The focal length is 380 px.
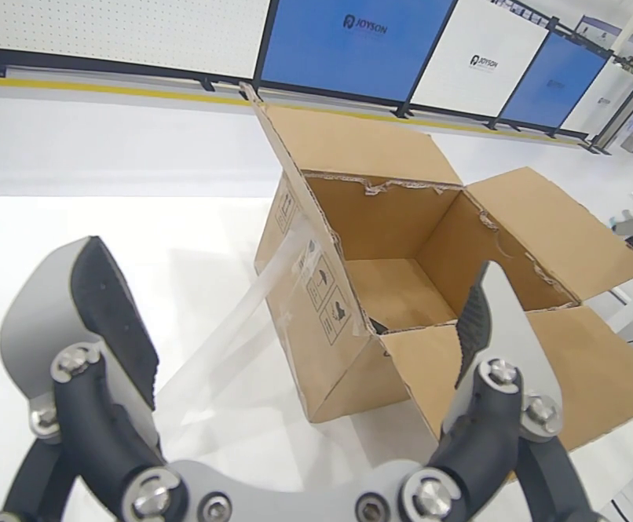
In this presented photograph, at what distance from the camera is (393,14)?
2605 millimetres

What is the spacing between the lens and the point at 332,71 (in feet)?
8.942

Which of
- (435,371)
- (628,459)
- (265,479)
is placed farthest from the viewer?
(628,459)

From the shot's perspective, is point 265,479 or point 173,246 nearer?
point 265,479

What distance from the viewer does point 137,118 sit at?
1.917m

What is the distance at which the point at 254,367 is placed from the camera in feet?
1.392

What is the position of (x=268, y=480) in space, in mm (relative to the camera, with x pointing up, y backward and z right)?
(-203, -346, -44)

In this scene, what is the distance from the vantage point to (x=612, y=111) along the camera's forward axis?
4.737 meters

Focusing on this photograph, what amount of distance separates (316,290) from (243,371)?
13.2 centimetres

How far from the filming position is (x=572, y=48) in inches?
144.07

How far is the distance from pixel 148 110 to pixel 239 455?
83.73 inches

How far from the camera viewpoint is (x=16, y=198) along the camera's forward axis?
1.554 ft

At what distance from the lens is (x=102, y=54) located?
6.484 ft

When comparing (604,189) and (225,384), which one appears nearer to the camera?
(225,384)

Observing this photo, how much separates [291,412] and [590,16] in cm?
653.3

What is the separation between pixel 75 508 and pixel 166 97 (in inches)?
92.41

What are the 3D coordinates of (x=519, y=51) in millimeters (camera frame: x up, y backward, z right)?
(1918, -3384, 1856)

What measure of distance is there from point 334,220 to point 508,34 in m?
3.666

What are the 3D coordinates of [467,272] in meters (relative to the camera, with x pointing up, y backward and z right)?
(-0.017, -0.572, 0.225)

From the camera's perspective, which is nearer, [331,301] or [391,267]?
[331,301]

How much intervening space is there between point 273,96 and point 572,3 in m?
4.777

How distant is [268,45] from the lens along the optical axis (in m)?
2.378

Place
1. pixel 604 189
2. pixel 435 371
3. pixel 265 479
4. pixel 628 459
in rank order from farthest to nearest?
pixel 604 189 > pixel 628 459 > pixel 265 479 > pixel 435 371
